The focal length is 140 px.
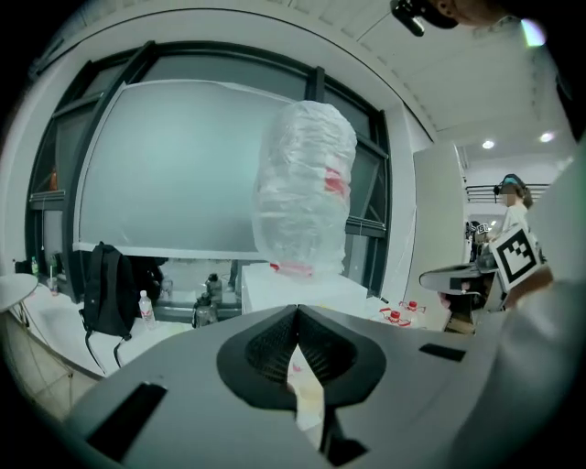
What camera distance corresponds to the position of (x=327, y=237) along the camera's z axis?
29.2cm

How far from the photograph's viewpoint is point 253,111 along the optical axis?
75.7 cm

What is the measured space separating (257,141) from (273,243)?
32.75 inches

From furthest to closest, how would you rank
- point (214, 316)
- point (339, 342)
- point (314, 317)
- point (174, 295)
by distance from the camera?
point (174, 295) > point (214, 316) > point (314, 317) > point (339, 342)

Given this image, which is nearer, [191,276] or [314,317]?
[314,317]

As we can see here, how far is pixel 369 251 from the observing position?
55.57 inches

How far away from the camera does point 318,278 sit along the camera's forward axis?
1.140 feet

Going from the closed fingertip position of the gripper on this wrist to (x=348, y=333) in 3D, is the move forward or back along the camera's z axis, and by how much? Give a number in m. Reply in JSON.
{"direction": "back", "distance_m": 0.047}

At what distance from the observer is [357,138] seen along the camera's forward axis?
1.03 m

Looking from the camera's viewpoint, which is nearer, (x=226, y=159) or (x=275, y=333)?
(x=275, y=333)

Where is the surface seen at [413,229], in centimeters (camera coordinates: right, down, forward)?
(105.0, -4.9, 101.4)

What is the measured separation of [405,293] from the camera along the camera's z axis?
100.8 centimetres

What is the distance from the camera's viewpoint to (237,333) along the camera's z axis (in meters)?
0.06

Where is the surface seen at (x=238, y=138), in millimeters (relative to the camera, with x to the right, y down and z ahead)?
(-363, -617, 745)

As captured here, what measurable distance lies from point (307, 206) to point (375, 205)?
1.38m

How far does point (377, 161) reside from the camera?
4.225 feet

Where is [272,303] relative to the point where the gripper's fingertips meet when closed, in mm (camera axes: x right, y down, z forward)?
(-49, 71, 123)

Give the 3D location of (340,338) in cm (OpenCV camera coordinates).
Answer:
(2.4, 5.5, 6.2)

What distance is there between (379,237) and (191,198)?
160.8cm

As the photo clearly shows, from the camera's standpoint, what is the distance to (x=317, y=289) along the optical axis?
0.29m

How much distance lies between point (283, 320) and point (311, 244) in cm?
20.4

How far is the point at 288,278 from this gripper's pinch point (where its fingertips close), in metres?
0.23

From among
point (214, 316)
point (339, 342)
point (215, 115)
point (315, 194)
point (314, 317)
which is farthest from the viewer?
point (215, 115)

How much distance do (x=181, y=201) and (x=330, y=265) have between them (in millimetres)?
851

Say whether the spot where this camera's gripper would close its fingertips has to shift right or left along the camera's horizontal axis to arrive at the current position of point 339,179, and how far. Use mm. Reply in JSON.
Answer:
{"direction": "right", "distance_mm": 95}

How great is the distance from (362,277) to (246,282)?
149.2 cm

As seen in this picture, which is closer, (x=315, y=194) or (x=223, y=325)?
(x=223, y=325)
